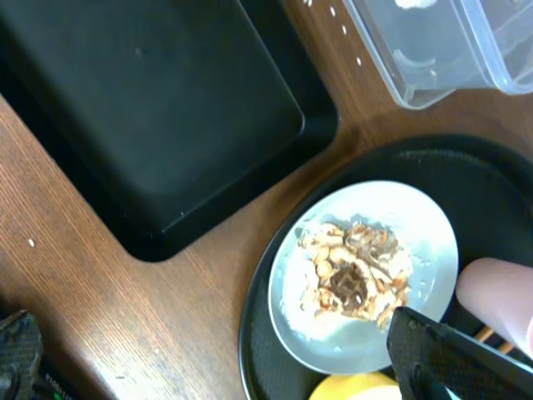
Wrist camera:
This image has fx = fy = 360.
If the gripper needs to reach the pink cup, does it go left or right from the camera's viewpoint?
Answer: Right
Which side of the photo is the pink cup not on, right or left?
Answer: Left
Which way should the black tray at (x=496, y=196) slide to get farther from the centre of the photo, right or left?
Answer: Right
If you covered the half of the photo that does show the part of the black tray at (x=496, y=196), which half would stay visible, left or right?
Answer: Left
